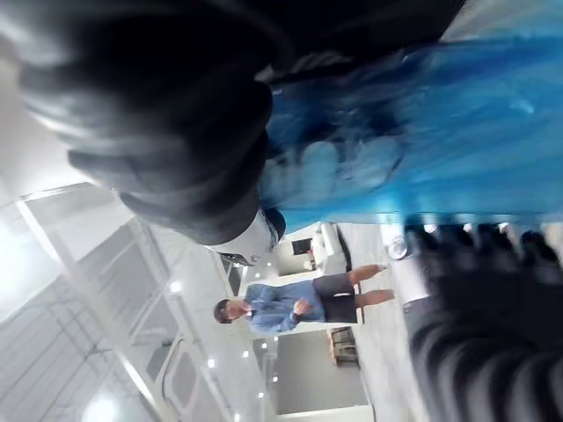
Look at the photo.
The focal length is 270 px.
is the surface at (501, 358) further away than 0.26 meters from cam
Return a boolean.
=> False
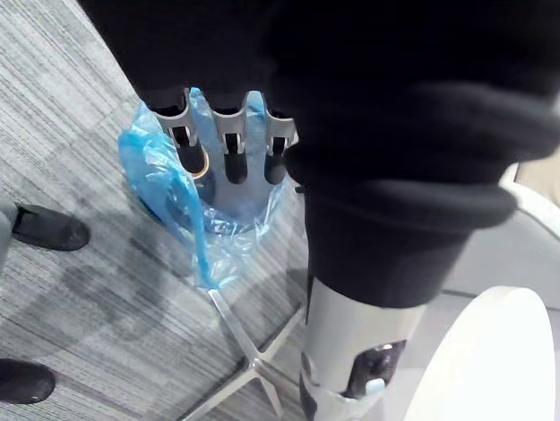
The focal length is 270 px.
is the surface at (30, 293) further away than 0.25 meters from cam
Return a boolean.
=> True
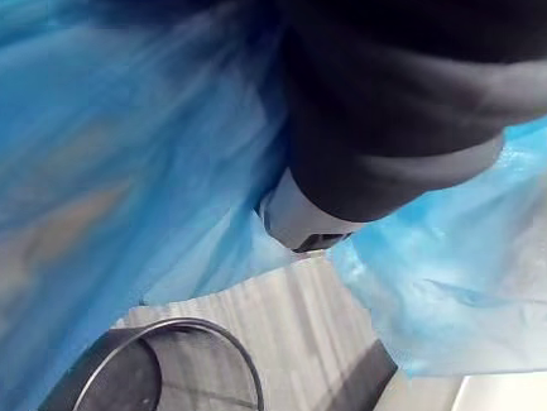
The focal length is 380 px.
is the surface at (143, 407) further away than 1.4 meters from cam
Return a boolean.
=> False
